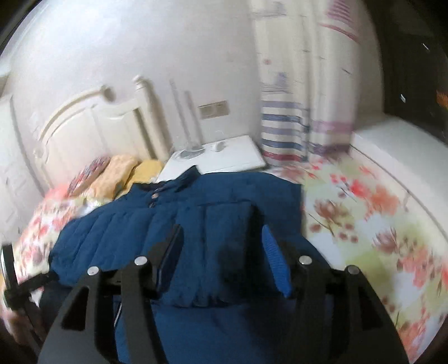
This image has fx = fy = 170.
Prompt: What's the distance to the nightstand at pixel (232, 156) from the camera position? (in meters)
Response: 0.812 meters

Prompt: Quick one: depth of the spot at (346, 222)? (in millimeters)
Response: 216 millimeters

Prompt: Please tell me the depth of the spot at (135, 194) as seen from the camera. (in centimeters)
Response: 37.2 centimeters

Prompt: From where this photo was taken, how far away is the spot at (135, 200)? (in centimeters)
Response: 35.2 centimeters

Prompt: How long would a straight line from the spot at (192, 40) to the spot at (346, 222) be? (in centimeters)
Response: 104.7 centimeters

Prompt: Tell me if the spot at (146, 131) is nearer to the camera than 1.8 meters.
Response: Yes

